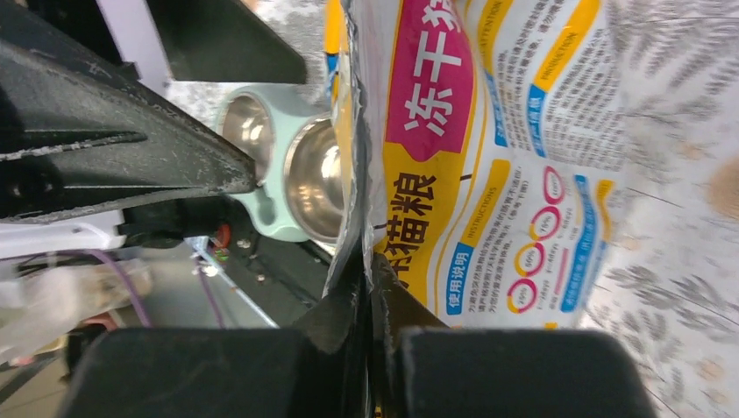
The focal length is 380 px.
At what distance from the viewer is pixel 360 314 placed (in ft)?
0.281

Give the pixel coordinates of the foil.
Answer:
(488,147)

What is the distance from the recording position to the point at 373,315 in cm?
8.8

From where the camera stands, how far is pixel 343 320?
81 mm

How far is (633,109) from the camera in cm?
28.4

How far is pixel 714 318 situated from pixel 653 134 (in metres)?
0.137

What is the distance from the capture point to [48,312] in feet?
1.883

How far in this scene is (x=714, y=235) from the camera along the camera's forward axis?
260 millimetres

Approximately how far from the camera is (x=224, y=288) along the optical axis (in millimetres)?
582

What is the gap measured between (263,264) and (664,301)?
1.457ft

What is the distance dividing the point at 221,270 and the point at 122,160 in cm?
49.8

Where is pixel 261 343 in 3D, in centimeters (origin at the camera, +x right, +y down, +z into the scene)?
(-1.0, 1.2, 3.3)

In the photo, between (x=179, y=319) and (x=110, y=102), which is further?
(x=179, y=319)

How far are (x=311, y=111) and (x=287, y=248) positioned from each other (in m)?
0.179

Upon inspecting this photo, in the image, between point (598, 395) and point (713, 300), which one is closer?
point (598, 395)

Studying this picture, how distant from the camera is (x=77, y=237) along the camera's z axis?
415mm

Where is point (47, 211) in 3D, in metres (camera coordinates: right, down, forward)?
(-0.106, 0.001, 0.125)

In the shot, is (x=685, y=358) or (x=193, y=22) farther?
(x=685, y=358)
